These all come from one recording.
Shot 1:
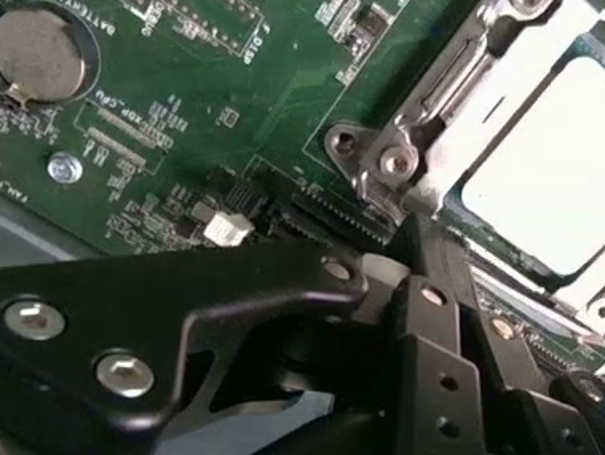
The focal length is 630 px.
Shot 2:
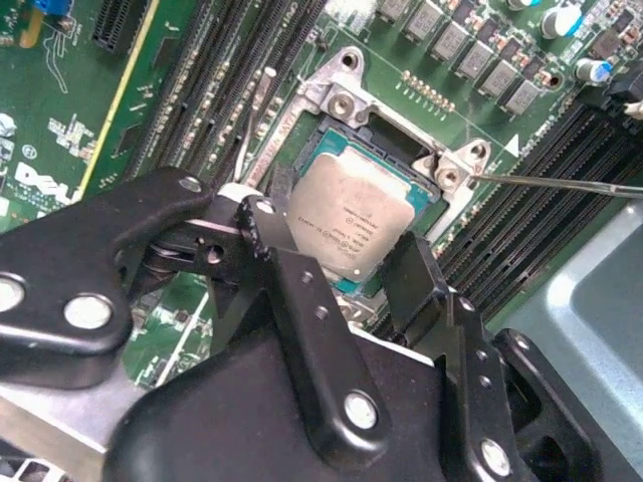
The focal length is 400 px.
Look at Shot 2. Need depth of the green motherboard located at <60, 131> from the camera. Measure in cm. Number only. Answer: 14
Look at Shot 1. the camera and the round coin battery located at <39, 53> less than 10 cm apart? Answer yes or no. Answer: No.
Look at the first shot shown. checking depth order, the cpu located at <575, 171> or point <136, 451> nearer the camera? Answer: point <136, 451>
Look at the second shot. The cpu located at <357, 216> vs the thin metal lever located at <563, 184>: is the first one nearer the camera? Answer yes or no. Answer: No.
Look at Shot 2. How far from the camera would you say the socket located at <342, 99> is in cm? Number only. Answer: 13
